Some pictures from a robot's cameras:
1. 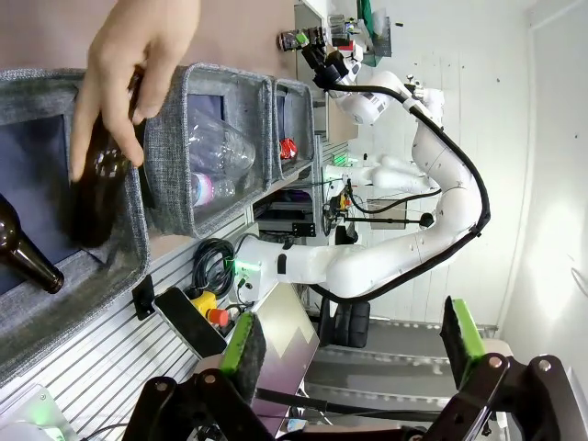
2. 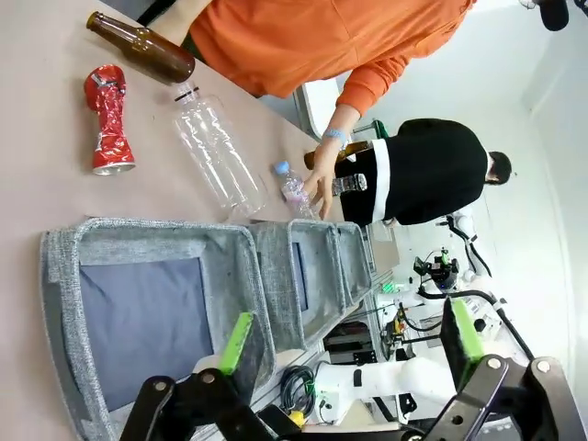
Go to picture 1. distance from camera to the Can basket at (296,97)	896 millimetres.
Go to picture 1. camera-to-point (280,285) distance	1189 millimetres.
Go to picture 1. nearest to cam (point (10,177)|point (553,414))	Point (553,414).
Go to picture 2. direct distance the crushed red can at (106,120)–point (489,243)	3481 millimetres.
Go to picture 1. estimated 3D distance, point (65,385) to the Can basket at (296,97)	880 millimetres.
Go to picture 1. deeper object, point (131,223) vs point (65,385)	Point (65,385).
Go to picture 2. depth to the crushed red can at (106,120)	310 millimetres.
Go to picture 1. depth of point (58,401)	383 millimetres.
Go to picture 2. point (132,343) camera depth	328 millimetres.
